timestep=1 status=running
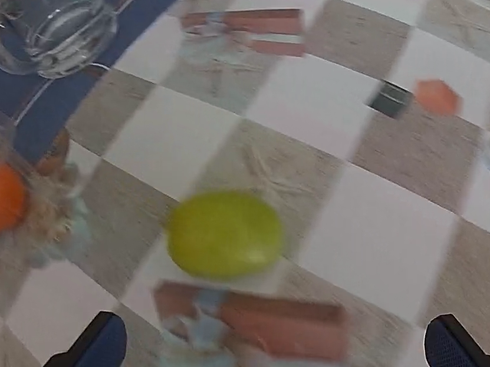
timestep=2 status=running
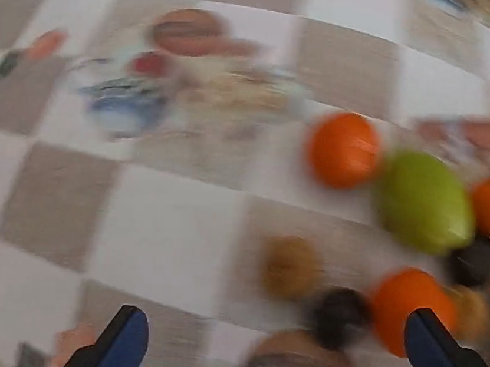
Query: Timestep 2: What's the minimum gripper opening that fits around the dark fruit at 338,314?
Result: 27 millimeters.
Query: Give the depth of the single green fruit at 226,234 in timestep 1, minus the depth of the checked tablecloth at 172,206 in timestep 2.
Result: -28 millimeters.
